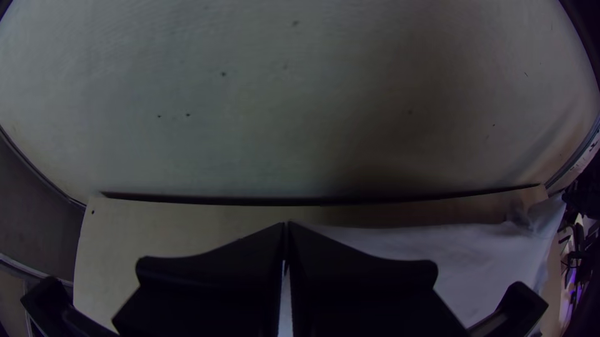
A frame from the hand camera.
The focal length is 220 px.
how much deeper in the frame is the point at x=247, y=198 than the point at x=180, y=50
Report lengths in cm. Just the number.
17.2
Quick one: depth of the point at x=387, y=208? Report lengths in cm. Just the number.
28.7
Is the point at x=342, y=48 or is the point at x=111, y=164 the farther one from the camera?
point at x=111, y=164
